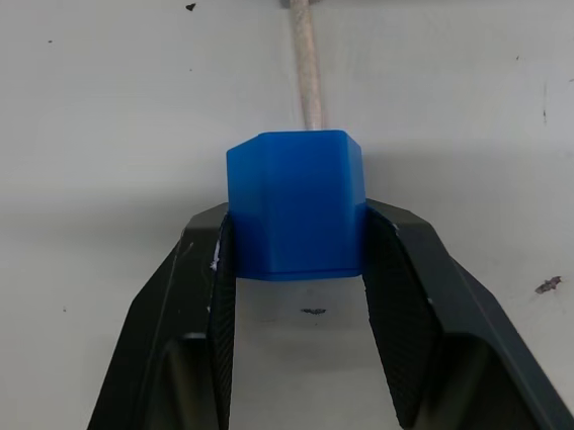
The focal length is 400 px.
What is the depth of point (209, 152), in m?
0.10
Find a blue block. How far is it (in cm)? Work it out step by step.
Pixel: (297, 196)
Edges: (293, 131), (301, 279)
Span in pixels = √((301 − 293)² + (279 − 131)²) = 148 px
Actual span ≈ 3.0 cm
Depth = focal length × actual span / span in pixels = 400 × 3.0 / 148 = 8.1 cm
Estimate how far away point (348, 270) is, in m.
0.08
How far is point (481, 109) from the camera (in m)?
0.10
